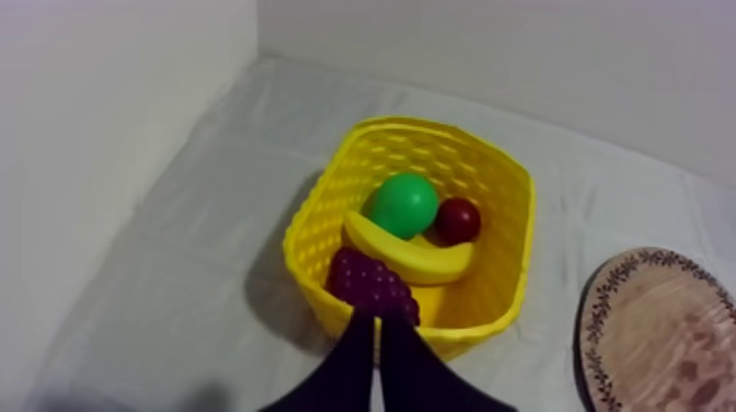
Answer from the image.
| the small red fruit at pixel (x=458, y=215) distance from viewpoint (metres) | 0.44 |
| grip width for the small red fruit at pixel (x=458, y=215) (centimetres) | 5 |
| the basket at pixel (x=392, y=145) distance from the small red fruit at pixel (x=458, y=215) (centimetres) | 10 |
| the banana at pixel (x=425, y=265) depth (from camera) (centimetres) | 40 |
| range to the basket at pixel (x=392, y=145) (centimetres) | 45 |
